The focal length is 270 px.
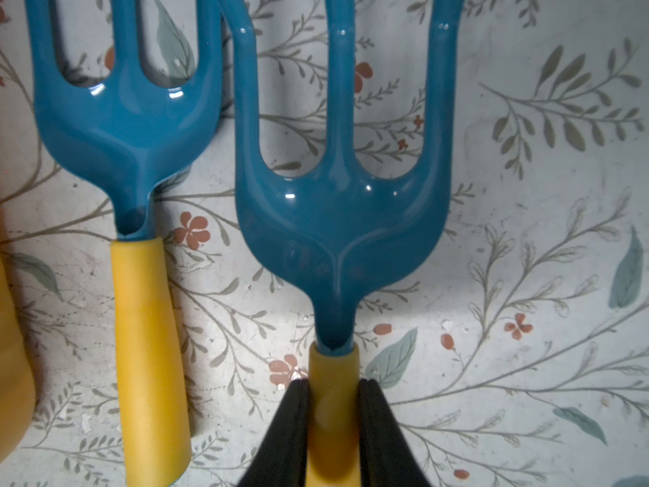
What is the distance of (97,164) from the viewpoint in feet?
0.367

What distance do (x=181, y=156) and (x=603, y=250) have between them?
0.608ft

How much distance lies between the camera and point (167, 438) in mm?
124

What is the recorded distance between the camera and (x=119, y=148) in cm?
11.2

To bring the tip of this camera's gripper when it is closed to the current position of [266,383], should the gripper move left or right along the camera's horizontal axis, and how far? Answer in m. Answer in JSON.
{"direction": "left", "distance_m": 0.034}

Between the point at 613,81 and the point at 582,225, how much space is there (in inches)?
2.16

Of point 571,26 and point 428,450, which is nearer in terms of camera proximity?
point 571,26

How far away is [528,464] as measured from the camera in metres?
0.140

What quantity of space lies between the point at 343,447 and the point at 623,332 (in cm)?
14.4

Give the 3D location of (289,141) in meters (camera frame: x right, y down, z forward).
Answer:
(-0.014, -0.040, 0.114)

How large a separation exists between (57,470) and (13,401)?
0.055 m

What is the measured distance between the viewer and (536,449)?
0.138 m

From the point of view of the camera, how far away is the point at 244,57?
0.105m

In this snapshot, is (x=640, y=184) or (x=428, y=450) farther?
(x=428, y=450)

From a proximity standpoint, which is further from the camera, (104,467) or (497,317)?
(104,467)

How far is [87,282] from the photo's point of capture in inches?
5.19

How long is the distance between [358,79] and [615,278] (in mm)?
143

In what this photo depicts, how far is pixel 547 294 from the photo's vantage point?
0.399 ft

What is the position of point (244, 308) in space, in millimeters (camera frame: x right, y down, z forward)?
(-37, 28, 130)

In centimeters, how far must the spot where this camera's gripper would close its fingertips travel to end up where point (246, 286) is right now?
6.1

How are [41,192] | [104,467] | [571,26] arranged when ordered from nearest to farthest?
1. [571,26]
2. [41,192]
3. [104,467]

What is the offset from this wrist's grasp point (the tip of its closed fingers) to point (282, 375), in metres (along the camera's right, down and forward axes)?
(-0.026, 0.011, 0.041)

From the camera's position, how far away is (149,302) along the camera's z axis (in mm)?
115

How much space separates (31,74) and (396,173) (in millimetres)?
153

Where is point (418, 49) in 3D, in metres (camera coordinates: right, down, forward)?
(0.037, -0.072, 0.105)

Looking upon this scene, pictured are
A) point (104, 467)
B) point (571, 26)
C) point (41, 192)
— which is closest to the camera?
point (571, 26)

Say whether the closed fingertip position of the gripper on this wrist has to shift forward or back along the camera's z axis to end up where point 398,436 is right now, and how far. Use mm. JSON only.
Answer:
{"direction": "back", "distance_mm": 28}
